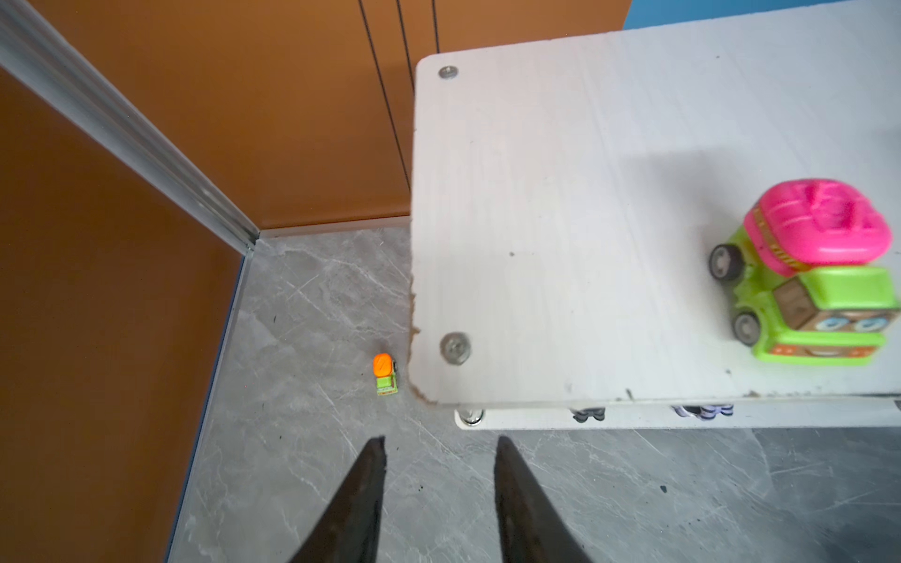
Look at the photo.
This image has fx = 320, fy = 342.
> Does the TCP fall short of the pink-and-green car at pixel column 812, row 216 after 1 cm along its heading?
yes
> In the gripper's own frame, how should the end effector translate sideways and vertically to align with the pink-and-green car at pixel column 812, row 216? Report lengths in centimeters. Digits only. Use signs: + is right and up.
(11, 6)
